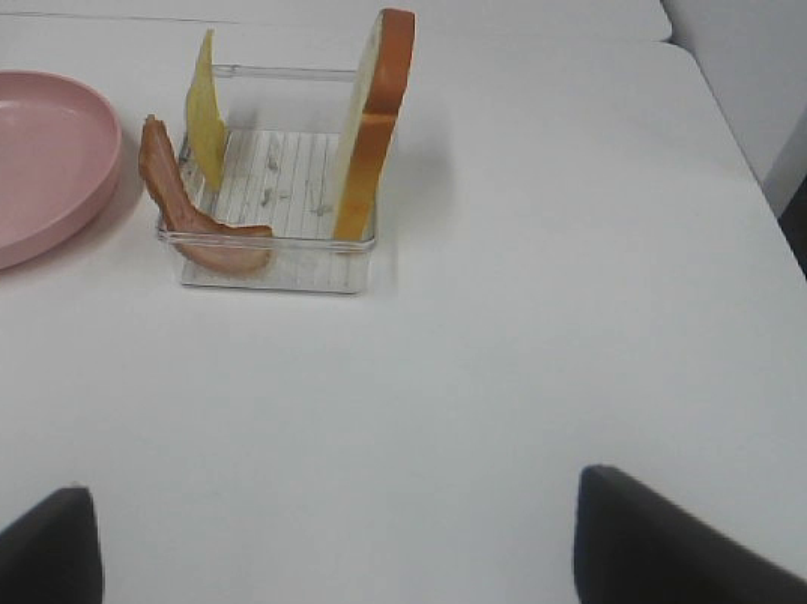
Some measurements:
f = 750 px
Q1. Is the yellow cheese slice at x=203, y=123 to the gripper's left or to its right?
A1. My answer: left.

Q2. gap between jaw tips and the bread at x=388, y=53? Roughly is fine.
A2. I estimate 36 centimetres.

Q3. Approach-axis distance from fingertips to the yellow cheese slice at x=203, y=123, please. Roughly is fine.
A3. The yellow cheese slice at x=203, y=123: 44 centimetres.

